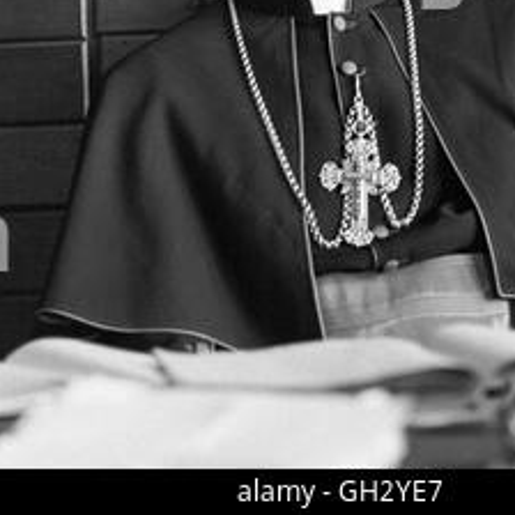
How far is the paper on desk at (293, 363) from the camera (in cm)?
114.4
